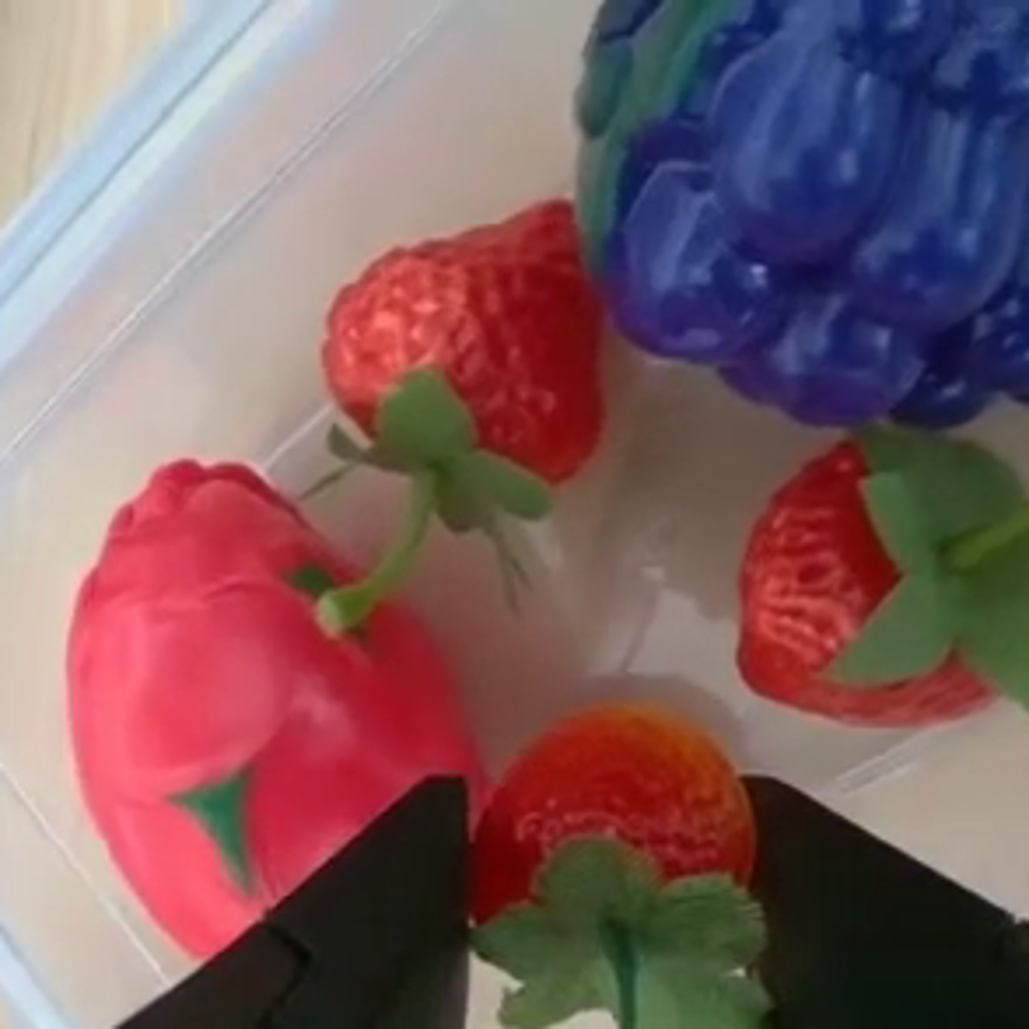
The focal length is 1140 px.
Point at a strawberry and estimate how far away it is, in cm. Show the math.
Location: (932, 582)
Opposite edges: (961, 716), (976, 447)
Size in pixels = sqrt((976 - 961)^2 + (716 - 447)^2) = 269 px
Physical size: about 2.7 cm
Distance = focal length * physical size / size in pixels = 1140 * 2.7 / 269 = 11.4 cm
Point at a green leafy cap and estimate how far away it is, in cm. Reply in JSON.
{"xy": [1009, 593], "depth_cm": 10.8}
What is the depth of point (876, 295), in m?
0.09
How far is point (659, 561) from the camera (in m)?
0.15
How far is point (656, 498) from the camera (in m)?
0.14
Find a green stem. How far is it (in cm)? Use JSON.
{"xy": [341, 610], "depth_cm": 12.5}
